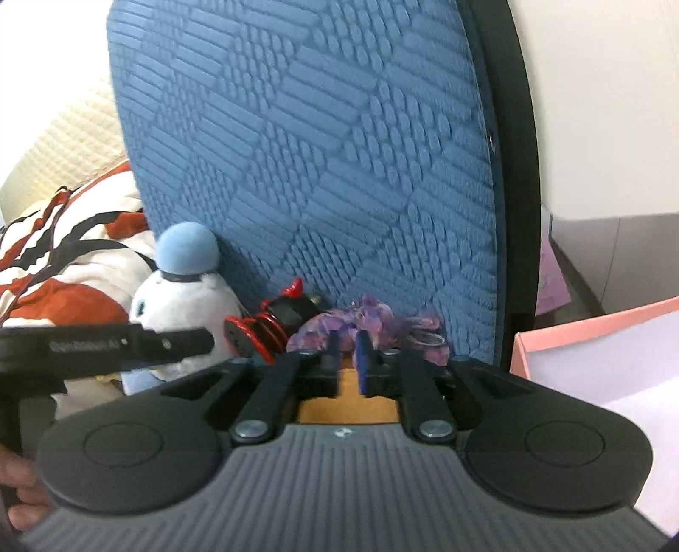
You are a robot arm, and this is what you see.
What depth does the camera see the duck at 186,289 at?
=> 26.7 centimetres
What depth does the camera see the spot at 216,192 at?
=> 29.8 centimetres
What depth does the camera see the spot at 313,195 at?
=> 26.4 centimetres
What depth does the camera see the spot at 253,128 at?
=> 25.4 centimetres
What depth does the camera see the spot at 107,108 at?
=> 69.4 centimetres
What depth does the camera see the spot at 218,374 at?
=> 8.1 centimetres
